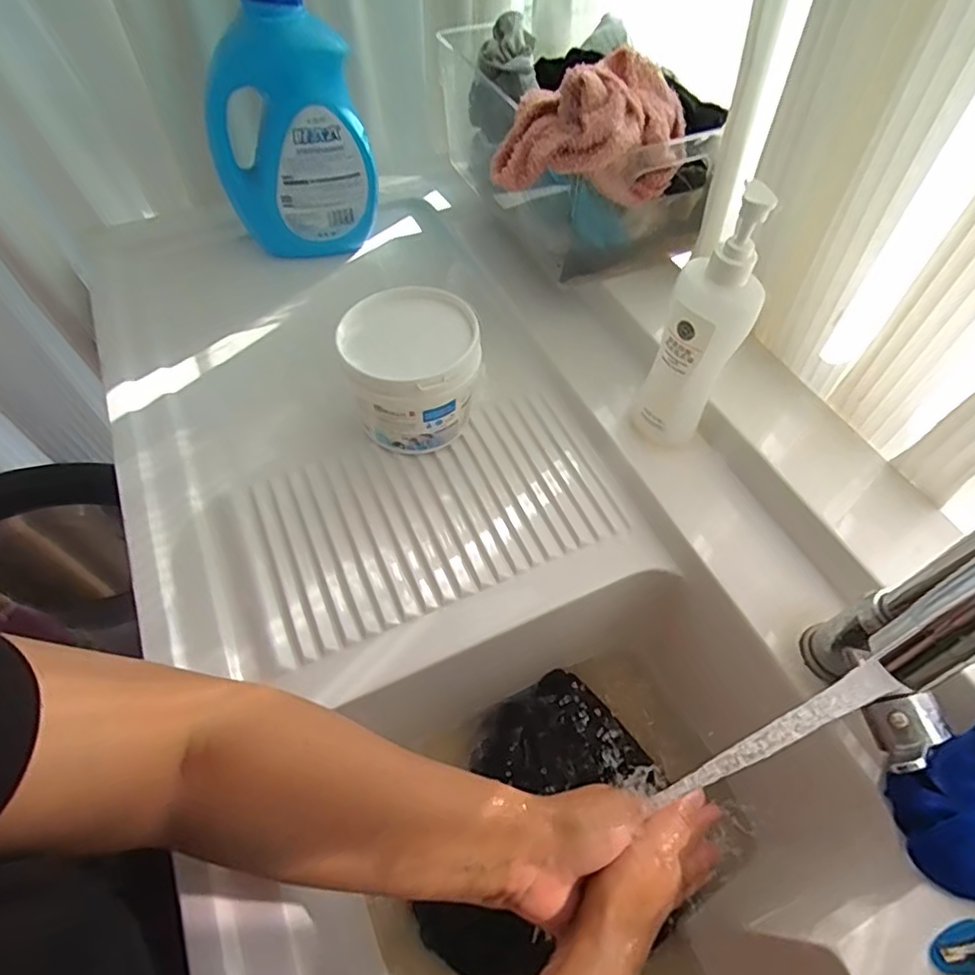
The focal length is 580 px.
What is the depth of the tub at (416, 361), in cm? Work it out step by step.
Endpoints: (408, 286), (408, 455)
True size ≈ 15.6 cm
Size in the image = 455 − 286 = 169 px
Depth = focal length × true size / size in the image = 580 × 15.6 / 169 = 53.5 cm
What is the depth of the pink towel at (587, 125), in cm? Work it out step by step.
Endpoints: (506, 134), (684, 134)
True size ≈ 16.2 cm
Size in the image = 684 − 506 = 178 px
Depth = focal length × true size / size in the image = 580 × 16.2 / 178 = 52.8 cm
